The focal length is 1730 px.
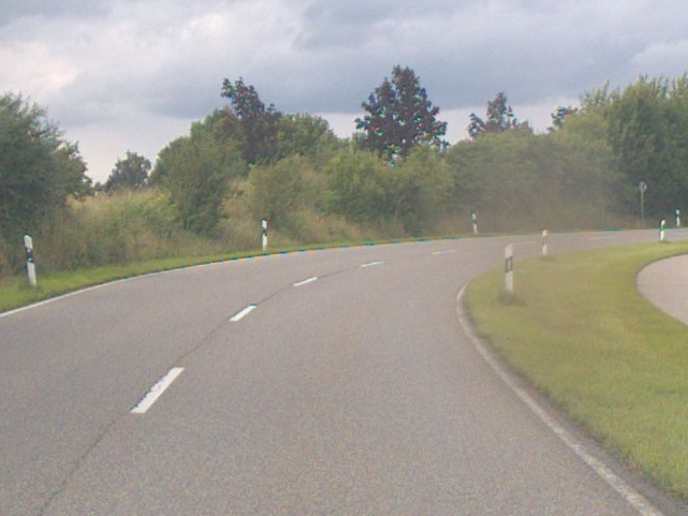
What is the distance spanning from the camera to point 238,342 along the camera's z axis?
70.4 feet

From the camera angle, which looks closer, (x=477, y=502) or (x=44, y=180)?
(x=477, y=502)

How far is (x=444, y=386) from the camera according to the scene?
1650 cm

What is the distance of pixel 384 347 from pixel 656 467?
10353 millimetres

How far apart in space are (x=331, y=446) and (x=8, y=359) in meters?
7.30

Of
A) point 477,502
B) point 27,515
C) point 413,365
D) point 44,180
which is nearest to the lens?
point 27,515

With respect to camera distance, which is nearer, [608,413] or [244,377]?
[608,413]

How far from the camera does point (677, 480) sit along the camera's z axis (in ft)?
33.9

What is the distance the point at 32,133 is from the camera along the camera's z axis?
3929 centimetres

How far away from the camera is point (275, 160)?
67.7 metres

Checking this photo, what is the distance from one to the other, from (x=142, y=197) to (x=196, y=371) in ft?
154

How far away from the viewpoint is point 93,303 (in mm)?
29723

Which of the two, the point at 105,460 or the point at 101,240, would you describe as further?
the point at 101,240

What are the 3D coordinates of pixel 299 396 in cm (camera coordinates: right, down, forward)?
(-39, 117, 1537)

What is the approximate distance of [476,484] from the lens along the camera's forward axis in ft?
34.2

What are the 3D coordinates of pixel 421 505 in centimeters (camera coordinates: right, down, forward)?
(43, 130, 956)

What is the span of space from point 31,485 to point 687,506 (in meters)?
3.75

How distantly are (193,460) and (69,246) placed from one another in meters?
30.7

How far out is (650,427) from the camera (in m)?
12.9

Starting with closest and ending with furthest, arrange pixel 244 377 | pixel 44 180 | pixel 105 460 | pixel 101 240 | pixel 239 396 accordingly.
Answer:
pixel 105 460, pixel 239 396, pixel 244 377, pixel 44 180, pixel 101 240

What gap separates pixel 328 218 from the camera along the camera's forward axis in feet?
242

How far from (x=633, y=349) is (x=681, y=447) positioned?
1048 cm

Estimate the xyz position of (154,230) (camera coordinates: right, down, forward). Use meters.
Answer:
(-5.86, -0.82, 53.45)
